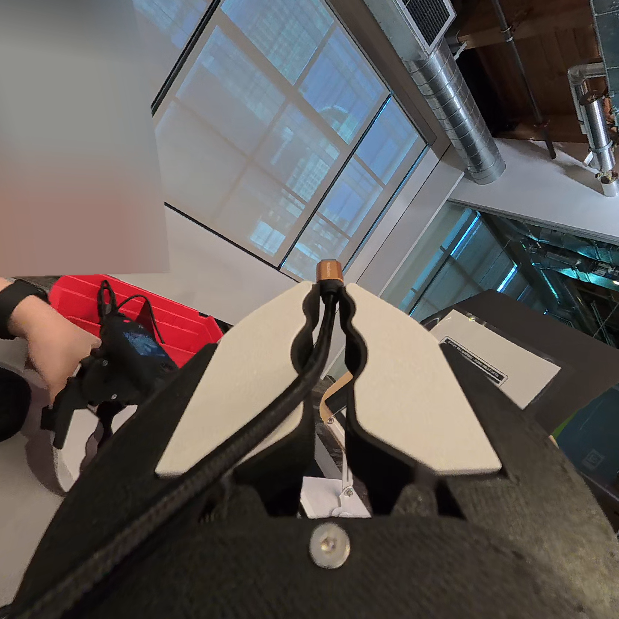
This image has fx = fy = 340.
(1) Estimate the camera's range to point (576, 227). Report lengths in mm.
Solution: Roughly 2542 mm.
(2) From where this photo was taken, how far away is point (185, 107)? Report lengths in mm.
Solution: Looks like 2615 mm.
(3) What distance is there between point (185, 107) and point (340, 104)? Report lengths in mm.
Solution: About 1346 mm.
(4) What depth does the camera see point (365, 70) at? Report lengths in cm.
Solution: Depth: 306.2 cm.
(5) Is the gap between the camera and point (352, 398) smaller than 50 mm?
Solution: no
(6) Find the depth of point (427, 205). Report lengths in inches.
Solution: The camera is 141.9 in from point (427, 205).
